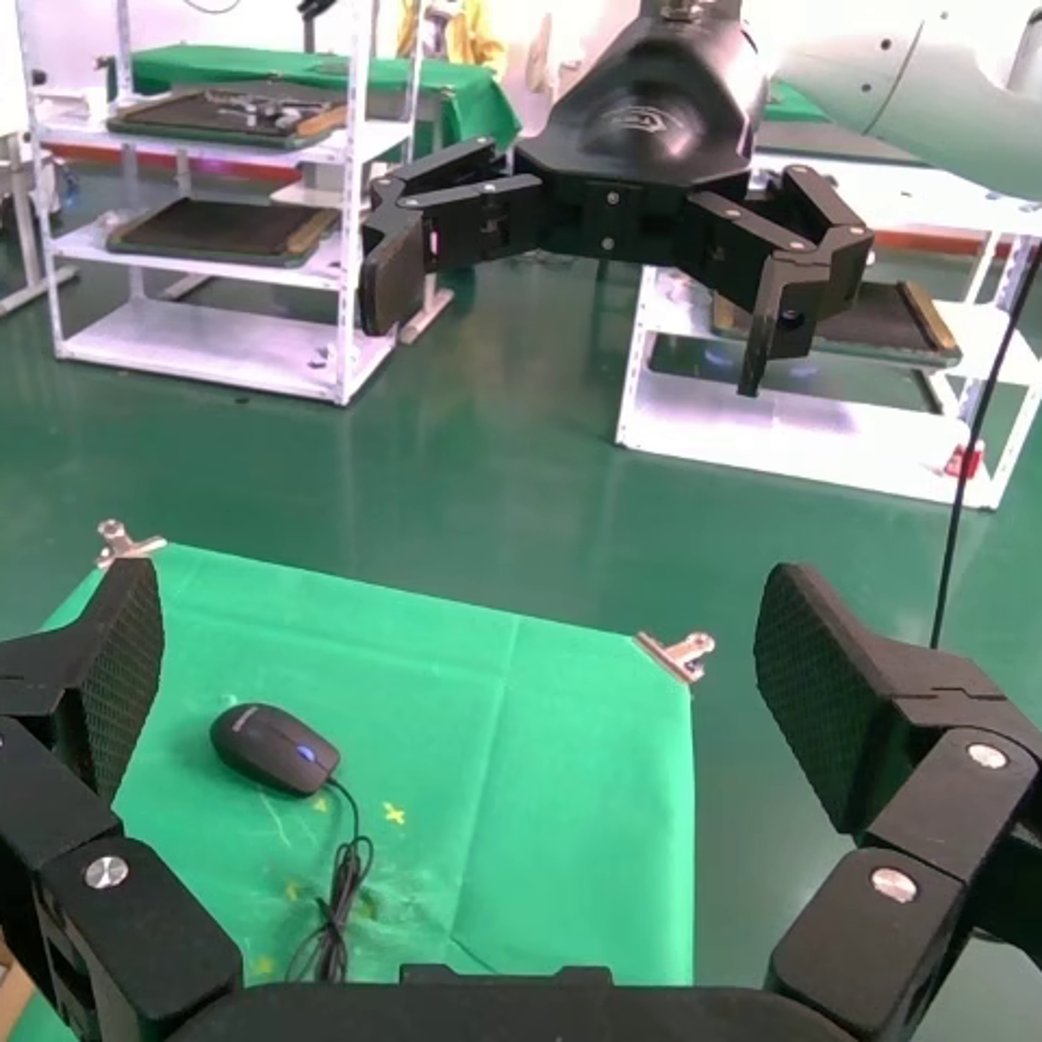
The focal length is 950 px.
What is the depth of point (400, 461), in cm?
240.6
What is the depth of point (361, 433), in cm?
251.2
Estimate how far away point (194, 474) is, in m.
2.30
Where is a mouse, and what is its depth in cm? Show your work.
Position in the image: (268, 743)
Edges: (222, 715), (323, 782)
Apparent size = √((323 - 222)² + (782 - 715)²) = 121 px
True size ≈ 9.6 cm
Depth = focal length · true size / apparent size = 950 · 9.6 / 121 = 75.4 cm
